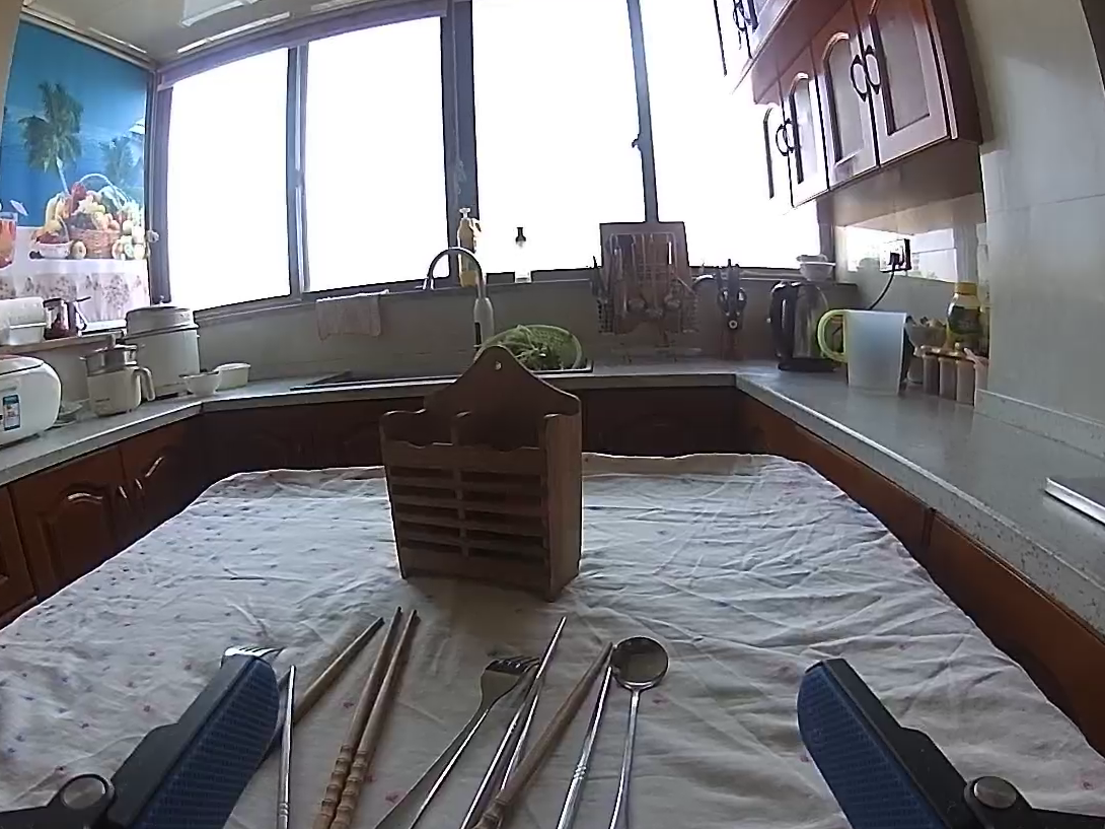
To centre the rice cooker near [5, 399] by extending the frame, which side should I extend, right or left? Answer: left
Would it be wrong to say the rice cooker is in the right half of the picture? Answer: yes
